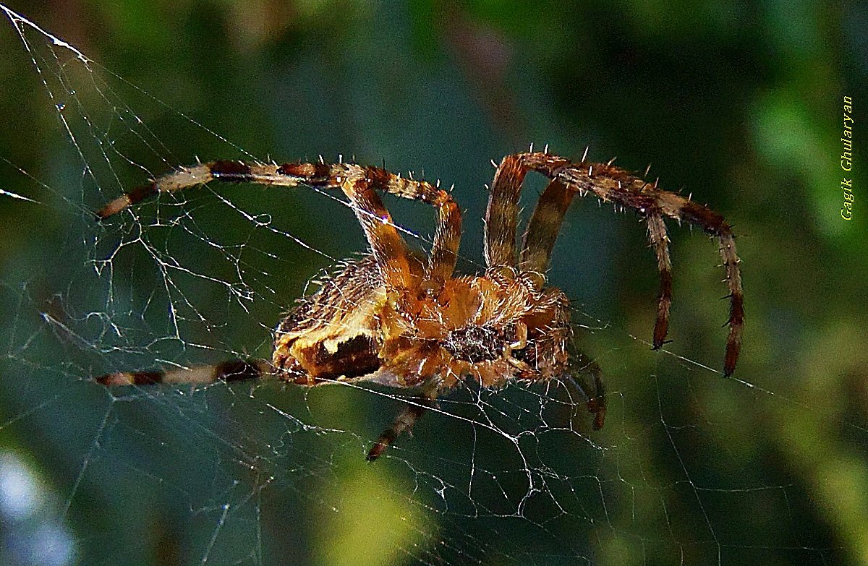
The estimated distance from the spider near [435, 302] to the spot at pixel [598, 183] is 0.9 cm.
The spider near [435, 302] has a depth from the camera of 4.4 cm.
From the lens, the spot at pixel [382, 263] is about 4.5 cm away.
